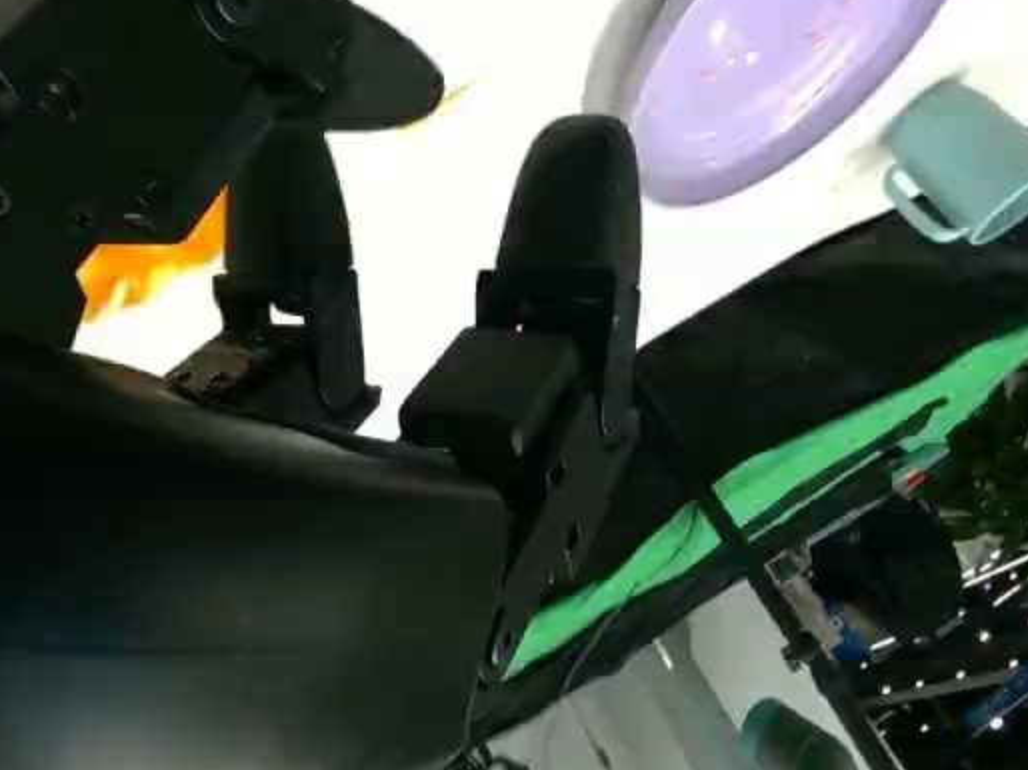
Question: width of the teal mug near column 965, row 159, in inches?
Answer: about 4.6 inches

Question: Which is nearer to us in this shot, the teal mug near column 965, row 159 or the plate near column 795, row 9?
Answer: the plate

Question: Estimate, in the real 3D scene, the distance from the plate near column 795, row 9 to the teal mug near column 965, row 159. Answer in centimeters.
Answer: about 22.2 centimeters

